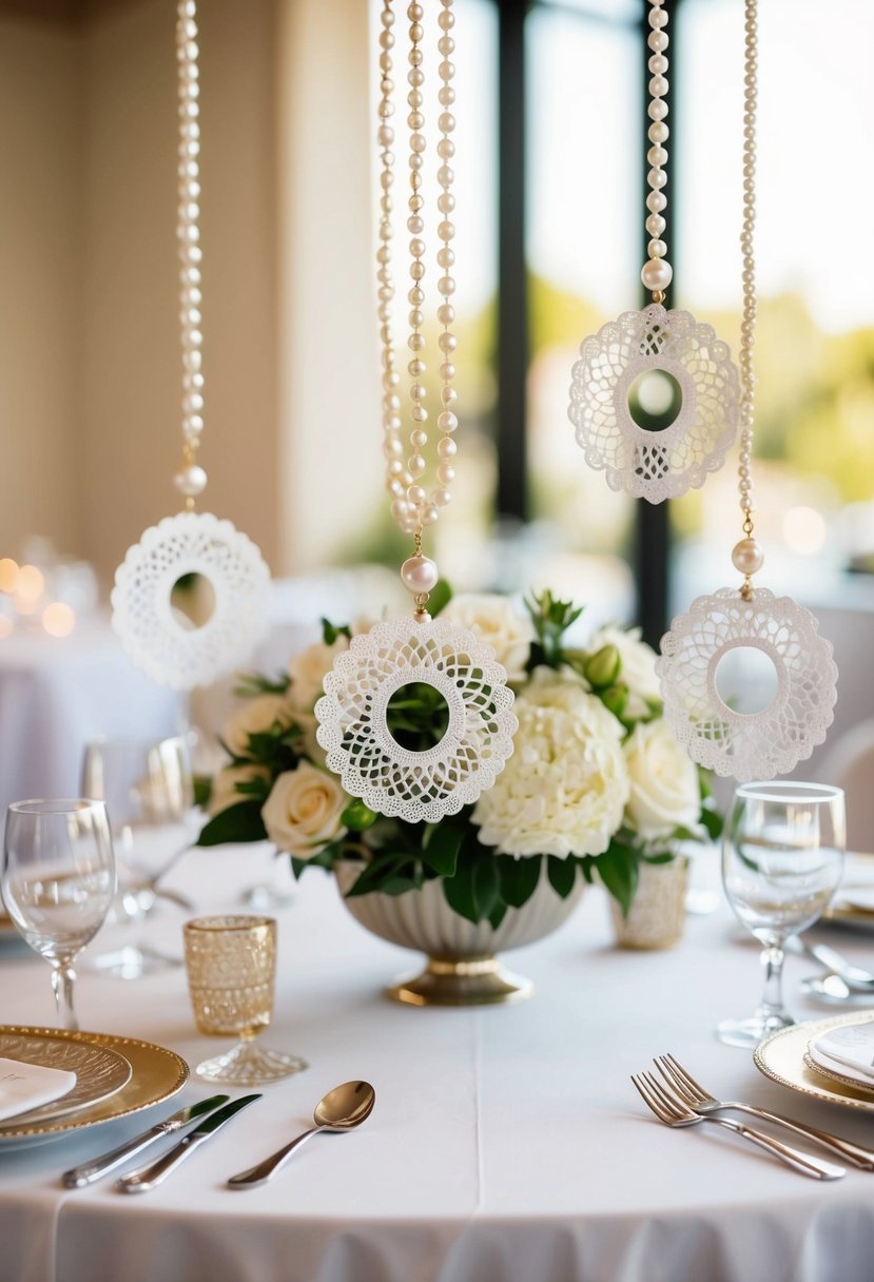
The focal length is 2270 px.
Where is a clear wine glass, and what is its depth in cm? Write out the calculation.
Pixel: (778, 878)
Edges: (753, 1045), (796, 783)
Apparent span = √((796 - 753)² + (1045 - 783)²) = 266 px
True span ≈ 19.3 cm
Depth = focal length × true span / apparent span = 2270 × 19.3 / 266 = 164.7 cm
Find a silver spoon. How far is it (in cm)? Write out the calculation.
Pixel: (326, 1120)
Edges: (231, 1187), (372, 1087)
Apparent span = √((372 - 231)² + (1187 - 1087)²) = 173 px
True span ≈ 11.4 cm
Depth = focal length × true span / apparent span = 2270 × 11.4 / 173 = 149.6 cm
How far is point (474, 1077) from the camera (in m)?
1.578
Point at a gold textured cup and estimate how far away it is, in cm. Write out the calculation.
Pixel: (235, 995)
Edges: (221, 917), (250, 1085)
Apparent span = √((250 - 221)² + (1085 - 917)²) = 170 px
True span ≈ 12.2 cm
Depth = focal length × true span / apparent span = 2270 × 12.2 / 170 = 162.9 cm
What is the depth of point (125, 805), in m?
1.894
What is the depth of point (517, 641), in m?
1.723
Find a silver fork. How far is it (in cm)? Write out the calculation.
Pixel: (757, 1138)
Edges: (632, 1081), (839, 1176)
Apparent span = √((839 - 632)² + (1176 - 1081)²) = 228 px
True span ≈ 15.0 cm
Depth = focal length × true span / apparent span = 2270 × 15.0 / 228 = 149.3 cm
